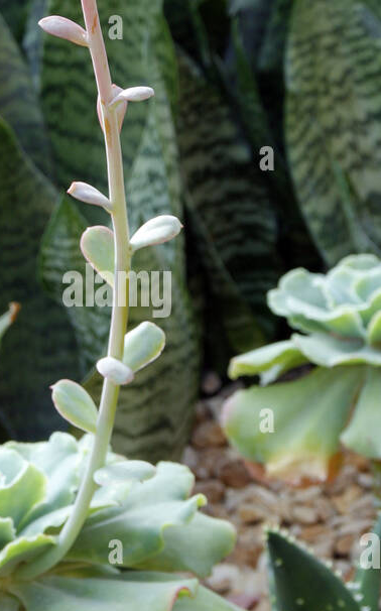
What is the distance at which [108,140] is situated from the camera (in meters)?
0.67

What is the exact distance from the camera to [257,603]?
1.39 m

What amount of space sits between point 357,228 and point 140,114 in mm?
284

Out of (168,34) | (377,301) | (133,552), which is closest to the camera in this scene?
(133,552)

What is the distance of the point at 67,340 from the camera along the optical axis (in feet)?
4.70

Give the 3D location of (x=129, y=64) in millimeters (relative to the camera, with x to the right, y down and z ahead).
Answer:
(-65, -258, 1446)

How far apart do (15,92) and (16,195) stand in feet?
0.58

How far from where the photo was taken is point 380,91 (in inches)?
58.9

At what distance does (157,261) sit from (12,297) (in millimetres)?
261

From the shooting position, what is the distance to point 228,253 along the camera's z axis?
5.35 ft

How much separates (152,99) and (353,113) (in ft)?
1.06

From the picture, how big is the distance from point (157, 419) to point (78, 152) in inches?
13.6

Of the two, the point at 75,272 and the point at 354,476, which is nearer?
the point at 75,272

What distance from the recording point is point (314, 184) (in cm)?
152

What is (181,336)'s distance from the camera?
133cm

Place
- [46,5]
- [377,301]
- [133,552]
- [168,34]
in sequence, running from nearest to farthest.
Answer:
[133,552]
[377,301]
[168,34]
[46,5]

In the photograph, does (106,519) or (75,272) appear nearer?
(106,519)

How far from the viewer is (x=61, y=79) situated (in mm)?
1503

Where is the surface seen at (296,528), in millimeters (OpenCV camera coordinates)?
(117, 246, 1491)

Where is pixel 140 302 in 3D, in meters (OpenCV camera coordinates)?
(-0.05, 0.00, 1.26)

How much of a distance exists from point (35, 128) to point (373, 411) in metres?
0.60

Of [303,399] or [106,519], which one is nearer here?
[106,519]

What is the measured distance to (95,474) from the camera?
78cm
